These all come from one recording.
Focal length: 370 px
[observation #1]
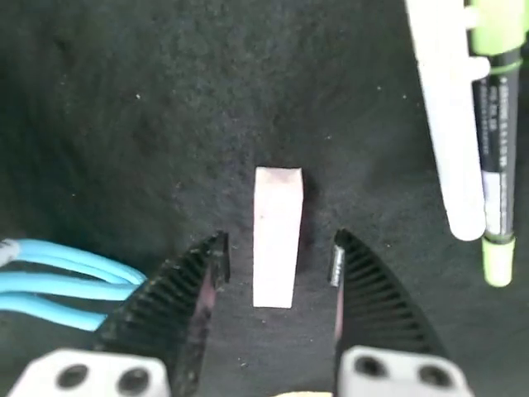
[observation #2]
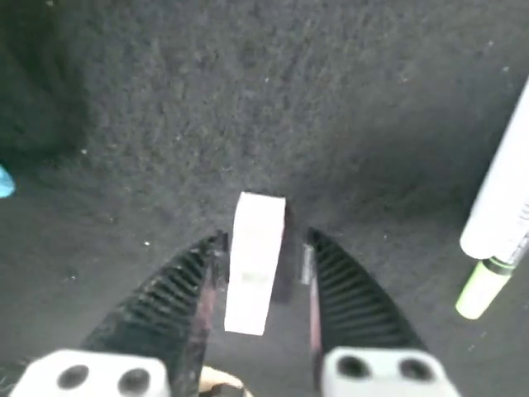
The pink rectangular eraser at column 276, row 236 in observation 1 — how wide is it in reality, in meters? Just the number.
0.016
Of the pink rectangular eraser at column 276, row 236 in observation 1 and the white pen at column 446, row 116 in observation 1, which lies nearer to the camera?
white pen
